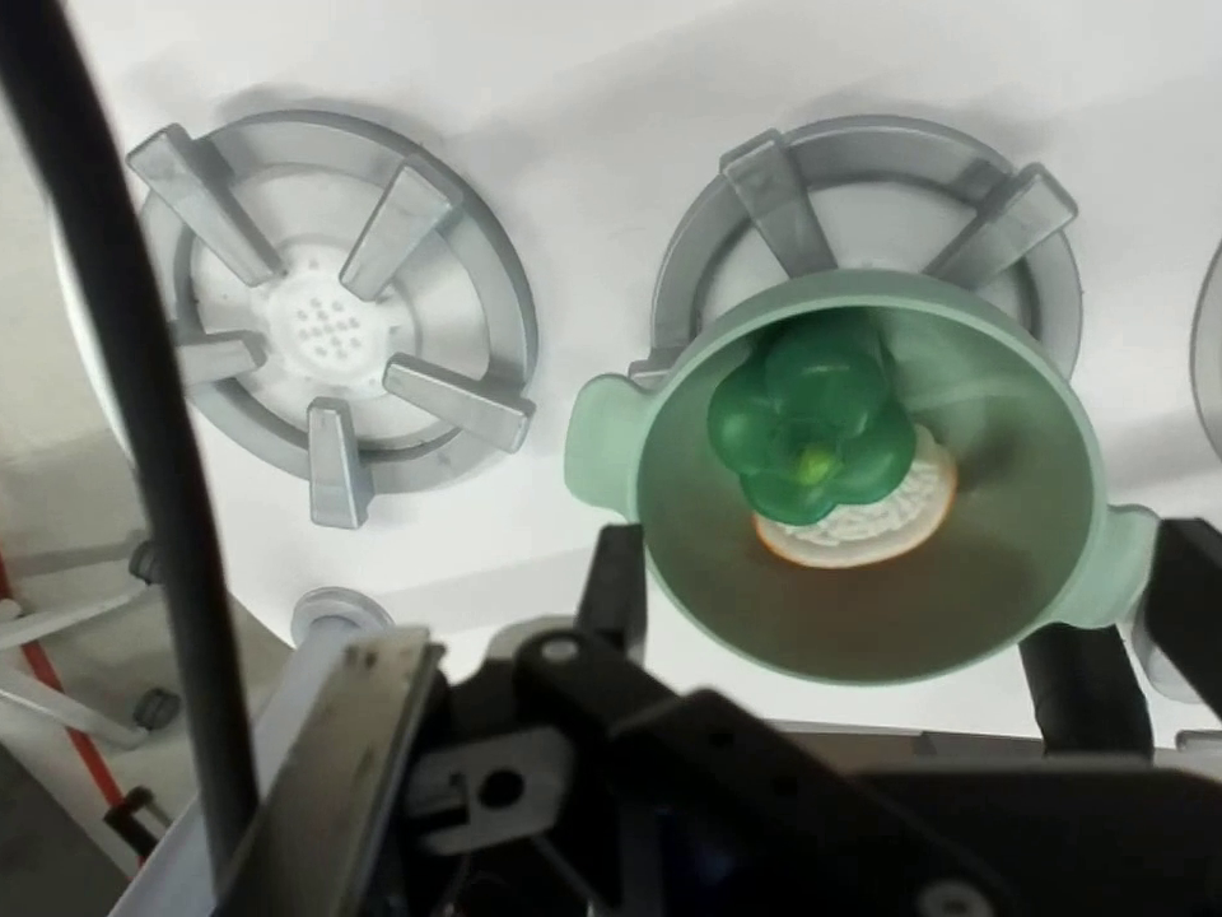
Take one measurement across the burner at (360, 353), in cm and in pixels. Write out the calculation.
Actual size ≈ 12.8 cm
Edge pixels: (296, 111), (398, 492)
Size in the image = √((398 - 296)² + (492 - 111)²) = 394 px
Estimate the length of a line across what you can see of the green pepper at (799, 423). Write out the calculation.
Actual size ≈ 4.5 cm
Edge pixels: (717, 456), (891, 388)
Size in the image = √((891 - 717)² + (456 - 388)²) = 187 px
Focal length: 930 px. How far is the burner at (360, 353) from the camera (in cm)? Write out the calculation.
Depth = focal length · actual size / size in the image = 930 · 12.8 / 394 = 30.2 cm
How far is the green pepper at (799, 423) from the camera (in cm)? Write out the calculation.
Depth = focal length · actual size / size in the image = 930 · 4.5 / 187 = 22.4 cm
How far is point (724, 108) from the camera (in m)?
0.27
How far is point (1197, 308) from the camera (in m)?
0.28
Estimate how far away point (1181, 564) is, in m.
0.15
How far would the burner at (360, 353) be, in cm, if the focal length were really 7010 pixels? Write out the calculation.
Depth = focal length · actual size / size in the image = 7010 · 12.8 / 394 = 227.7 cm
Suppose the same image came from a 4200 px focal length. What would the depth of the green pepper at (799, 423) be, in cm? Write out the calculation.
Depth = focal length · actual size / size in the image = 4200 · 4.5 / 187 = 101.1 cm
